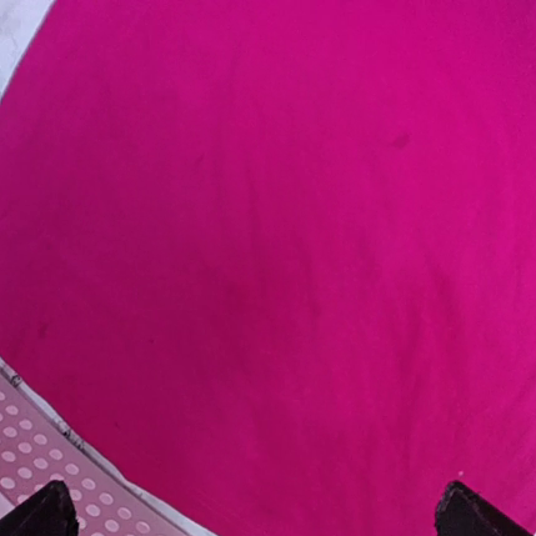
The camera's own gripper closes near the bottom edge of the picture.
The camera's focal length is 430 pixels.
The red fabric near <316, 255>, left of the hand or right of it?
Right
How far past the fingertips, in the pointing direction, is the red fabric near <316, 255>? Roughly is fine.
Approx. 6 in
